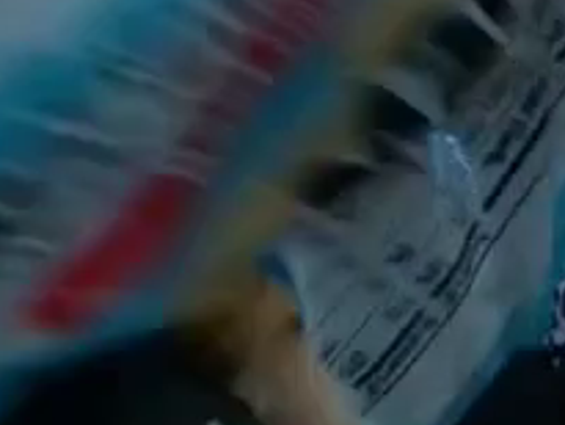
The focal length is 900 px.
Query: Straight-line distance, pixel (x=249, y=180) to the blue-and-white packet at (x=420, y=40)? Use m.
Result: 0.049 metres.
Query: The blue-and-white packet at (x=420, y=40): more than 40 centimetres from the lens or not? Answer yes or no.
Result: No.
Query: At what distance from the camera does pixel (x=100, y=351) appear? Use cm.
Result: 22.0 centimetres.
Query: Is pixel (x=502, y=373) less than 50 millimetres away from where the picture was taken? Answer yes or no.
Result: No.
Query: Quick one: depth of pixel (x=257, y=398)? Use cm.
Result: 22.6 centimetres.
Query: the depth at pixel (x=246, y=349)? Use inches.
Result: 8.7 inches.
